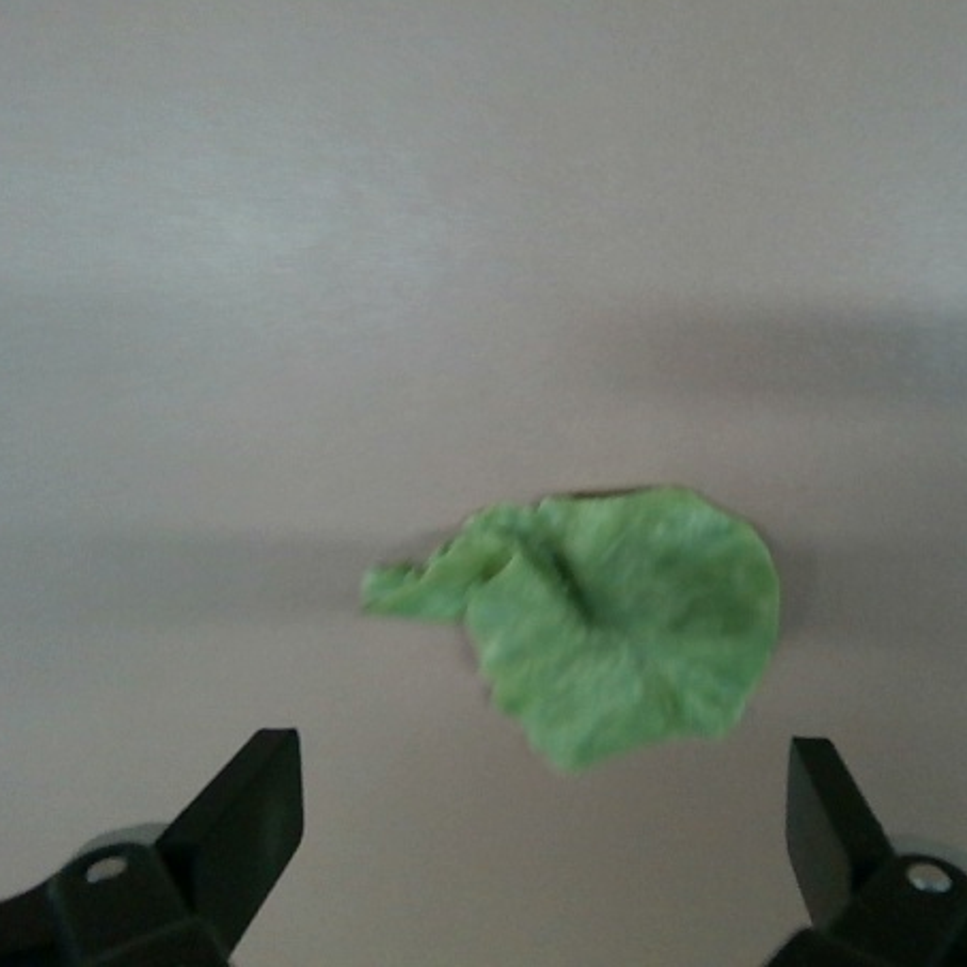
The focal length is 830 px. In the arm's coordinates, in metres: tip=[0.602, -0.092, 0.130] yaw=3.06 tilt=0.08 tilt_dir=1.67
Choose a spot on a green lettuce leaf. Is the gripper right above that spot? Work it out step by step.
Green lettuce leaf: at (617, 613)
Where the gripper would land: (564, 570)
Error right in the image ≈ 0.019 m
Error up in the image ≈ -0.016 m
Image right, in the arm's axes = (cos(yaw), sin(yaw)) = (cos(3.06), sin(3.06)) = (-0.997, 0.082)
Image up, in the arm's axes = (-sin(yaw), cos(yaw)) = (-0.082, -0.997)
Move = error right × image right + error up × image up = 0.019 × (-0.997, 0.082) + (-0.016) × (-0.082, -0.997) = (-0.018, 0.018) m
New position = tip + move = (0.602, -0.092) + (-0.018, 0.018) = (0.584, -0.074) m
Distance to move = √((-0.018)² + 0.018²) = 0.025 m
Lined up (within 0.02 m)? 0.025 ≥ 0.02, so no
